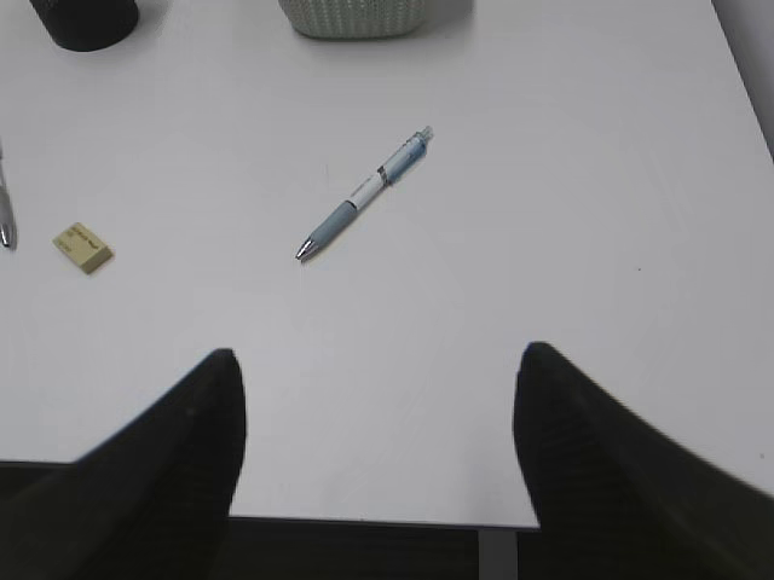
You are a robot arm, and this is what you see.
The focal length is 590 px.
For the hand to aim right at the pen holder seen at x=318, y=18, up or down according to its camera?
up

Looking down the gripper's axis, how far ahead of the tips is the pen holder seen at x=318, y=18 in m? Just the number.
0.420

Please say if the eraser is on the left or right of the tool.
left

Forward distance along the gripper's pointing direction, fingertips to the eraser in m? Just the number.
0.263

